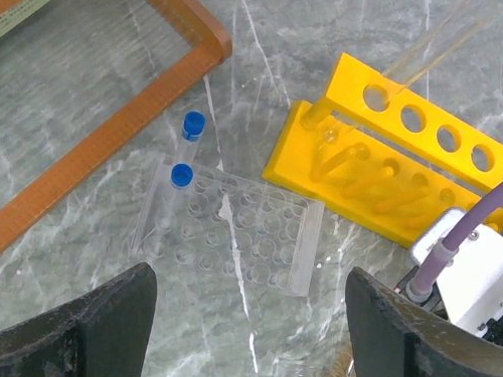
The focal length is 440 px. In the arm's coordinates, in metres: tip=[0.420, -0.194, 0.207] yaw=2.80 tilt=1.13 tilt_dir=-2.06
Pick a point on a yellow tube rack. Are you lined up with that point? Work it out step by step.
Yellow tube rack: pixel (361, 176)
Spot straight below the gripper: (181, 296)
Offset right in the picture ≈ 0.147 m
Offset up in the picture ≈ 0.107 m
Picture right, in the arm's axes = (cos(yaw), sin(yaw)) = (cos(2.80), sin(2.80)) = (-0.942, 0.335)
Picture up, in the arm's axes = (-sin(yaw), cos(yaw)) = (-0.335, -0.942)
Move = offset right * picture right + offset up * picture up = 0.147 * (-0.942, 0.335) + 0.107 * (-0.335, -0.942) = (-0.174, -0.052) m
Target = tip + move = (0.420, -0.194) + (-0.174, -0.052) = (0.246, -0.246) m
Length of the move = sqrt((-0.174)^2 + (-0.052)^2) = 0.182 m
Lined up (within 0.02 m)? 0.182 >= 0.02, so no
